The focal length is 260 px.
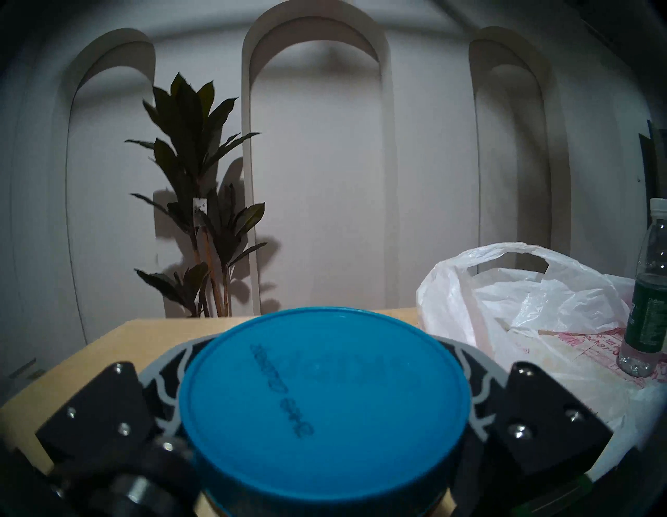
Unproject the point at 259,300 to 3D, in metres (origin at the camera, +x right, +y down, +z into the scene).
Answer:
(-0.415, 0.260, 1.495)

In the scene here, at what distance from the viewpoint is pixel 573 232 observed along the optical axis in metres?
1.461

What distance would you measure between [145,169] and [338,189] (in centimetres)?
115.6

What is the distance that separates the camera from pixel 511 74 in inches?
59.18

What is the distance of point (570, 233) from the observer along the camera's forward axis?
57.73 inches

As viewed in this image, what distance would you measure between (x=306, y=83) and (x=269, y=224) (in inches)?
33.99

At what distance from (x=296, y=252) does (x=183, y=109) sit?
92.0 centimetres

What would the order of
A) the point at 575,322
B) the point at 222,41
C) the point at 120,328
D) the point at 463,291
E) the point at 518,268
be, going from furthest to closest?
the point at 518,268, the point at 222,41, the point at 120,328, the point at 575,322, the point at 463,291

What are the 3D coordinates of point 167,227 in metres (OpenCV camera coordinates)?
(-0.848, -0.154, 1.262)

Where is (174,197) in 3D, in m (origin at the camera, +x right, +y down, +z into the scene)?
(-0.797, -0.306, 1.241)

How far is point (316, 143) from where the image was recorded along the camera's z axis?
4.780 ft

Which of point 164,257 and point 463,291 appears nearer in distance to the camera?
point 463,291

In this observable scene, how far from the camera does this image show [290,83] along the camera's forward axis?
55.11 inches

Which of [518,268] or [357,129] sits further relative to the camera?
[518,268]

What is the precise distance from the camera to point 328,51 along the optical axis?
1389 millimetres

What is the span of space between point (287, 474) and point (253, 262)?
142.4 cm

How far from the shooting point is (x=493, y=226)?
63.72 inches

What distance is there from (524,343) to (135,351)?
50.9 centimetres

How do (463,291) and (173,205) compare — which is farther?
(173,205)

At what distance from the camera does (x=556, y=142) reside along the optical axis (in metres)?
1.496

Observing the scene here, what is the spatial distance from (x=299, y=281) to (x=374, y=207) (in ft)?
2.122

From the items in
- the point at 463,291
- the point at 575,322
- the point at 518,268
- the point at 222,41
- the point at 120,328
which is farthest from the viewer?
the point at 518,268

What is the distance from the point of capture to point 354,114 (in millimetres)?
1449
